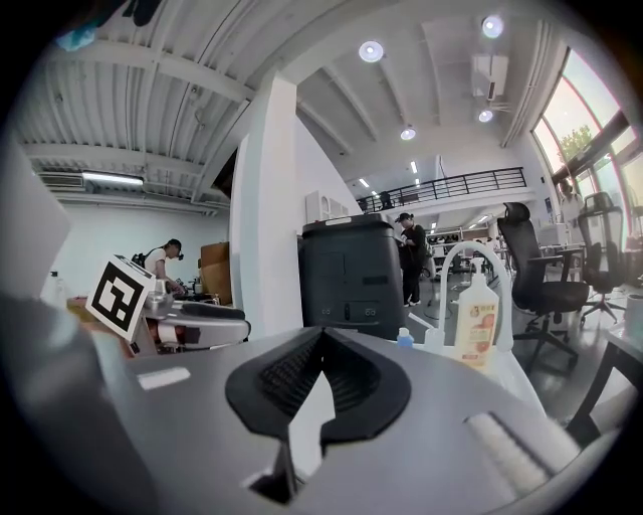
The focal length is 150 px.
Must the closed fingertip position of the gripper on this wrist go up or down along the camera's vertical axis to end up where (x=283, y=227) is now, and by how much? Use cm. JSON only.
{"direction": "up", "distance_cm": 18.0}

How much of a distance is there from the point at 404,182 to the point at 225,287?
6.614 metres

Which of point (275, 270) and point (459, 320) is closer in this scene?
point (459, 320)

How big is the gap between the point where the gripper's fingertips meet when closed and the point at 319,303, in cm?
73.8

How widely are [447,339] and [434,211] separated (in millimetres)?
4873

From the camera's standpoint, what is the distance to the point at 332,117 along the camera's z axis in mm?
3928

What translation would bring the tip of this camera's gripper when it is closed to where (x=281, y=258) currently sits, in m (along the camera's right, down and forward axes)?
(-0.205, -0.026, 0.623)

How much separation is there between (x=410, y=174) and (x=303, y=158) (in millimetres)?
4814

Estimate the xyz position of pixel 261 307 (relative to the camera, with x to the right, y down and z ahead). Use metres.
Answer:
(-0.279, 0.242, 0.620)

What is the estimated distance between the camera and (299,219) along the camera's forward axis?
209.9 centimetres

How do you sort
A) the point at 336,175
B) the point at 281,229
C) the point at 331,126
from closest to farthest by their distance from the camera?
the point at 281,229 < the point at 336,175 < the point at 331,126

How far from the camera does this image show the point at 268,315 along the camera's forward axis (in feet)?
2.084

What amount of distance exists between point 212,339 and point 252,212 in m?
0.643

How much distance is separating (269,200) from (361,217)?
1.470 ft

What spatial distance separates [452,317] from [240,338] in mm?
2354

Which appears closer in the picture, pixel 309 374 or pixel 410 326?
pixel 309 374

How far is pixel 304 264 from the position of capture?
899 mm

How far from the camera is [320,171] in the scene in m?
2.690

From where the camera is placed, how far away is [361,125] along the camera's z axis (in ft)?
14.045

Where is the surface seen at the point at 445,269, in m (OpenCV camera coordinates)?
(0.302, 0.041, 0.319)

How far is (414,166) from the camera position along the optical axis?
4.772m

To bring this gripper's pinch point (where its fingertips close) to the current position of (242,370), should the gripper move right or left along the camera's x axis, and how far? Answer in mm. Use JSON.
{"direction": "left", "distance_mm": 28}

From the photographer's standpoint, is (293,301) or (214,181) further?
(214,181)

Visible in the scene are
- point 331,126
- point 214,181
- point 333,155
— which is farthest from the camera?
point 333,155

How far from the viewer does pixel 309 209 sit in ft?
7.369

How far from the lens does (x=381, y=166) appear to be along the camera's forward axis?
509.4 centimetres

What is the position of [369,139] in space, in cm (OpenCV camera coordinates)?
(170.8, -435.4, 491.3)
